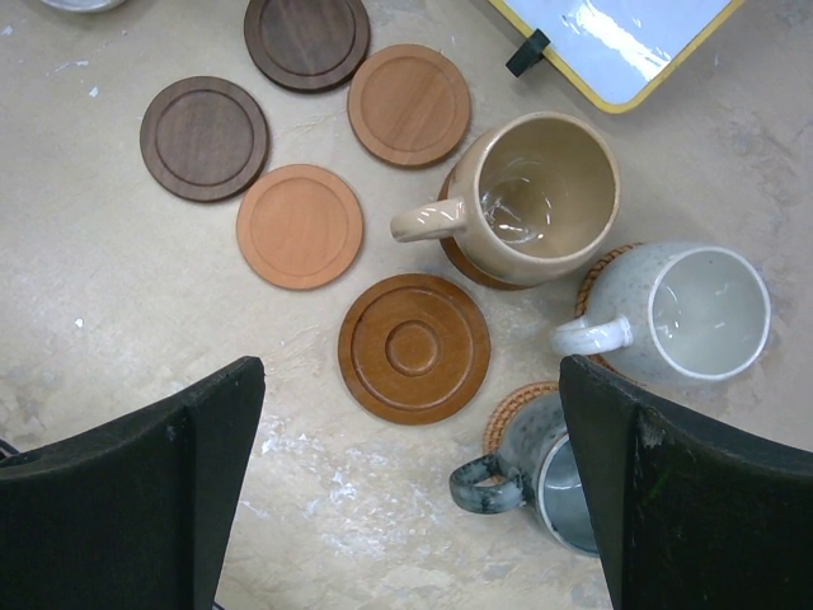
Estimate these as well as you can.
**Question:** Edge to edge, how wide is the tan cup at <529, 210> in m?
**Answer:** About 0.101 m across.

